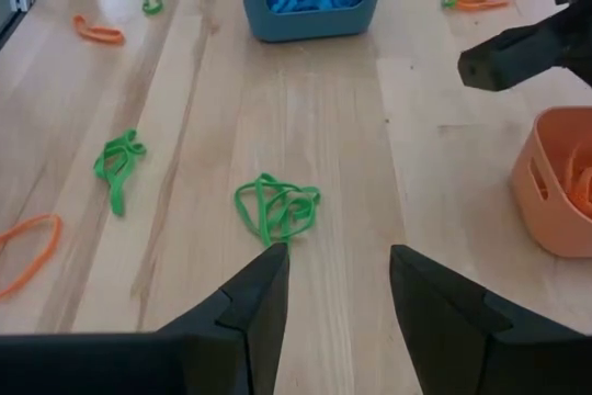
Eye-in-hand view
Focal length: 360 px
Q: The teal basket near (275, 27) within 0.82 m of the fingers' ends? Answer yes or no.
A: yes
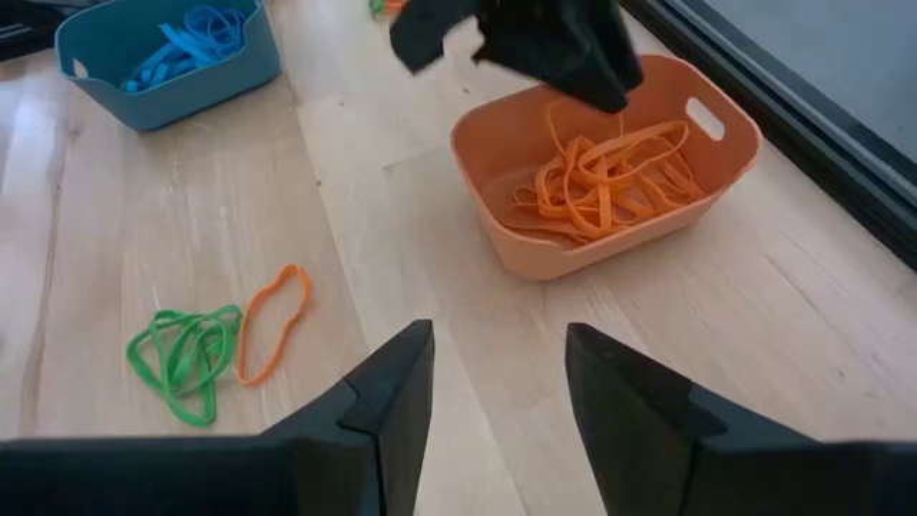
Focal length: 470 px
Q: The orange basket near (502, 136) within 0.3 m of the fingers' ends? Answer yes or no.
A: yes
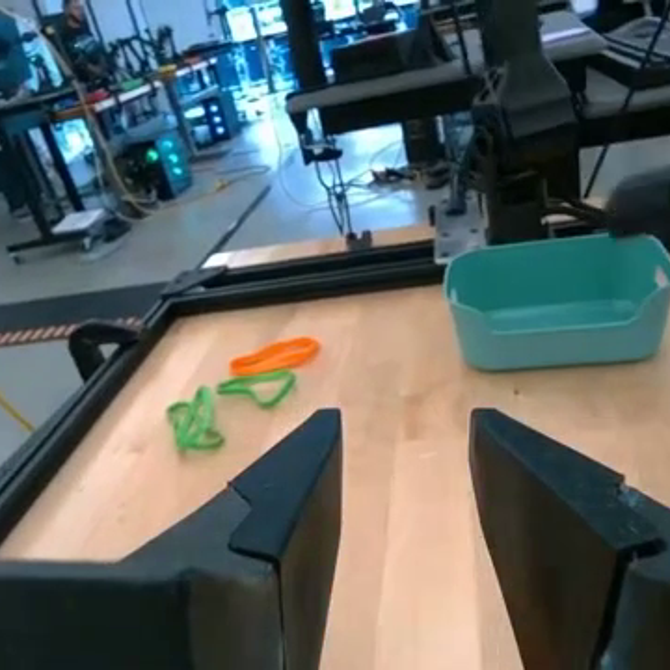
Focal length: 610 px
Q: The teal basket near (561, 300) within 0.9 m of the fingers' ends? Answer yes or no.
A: yes
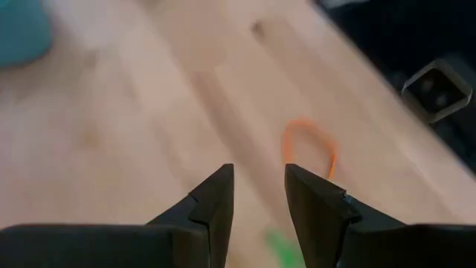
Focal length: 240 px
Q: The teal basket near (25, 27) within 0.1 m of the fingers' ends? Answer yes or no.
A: no
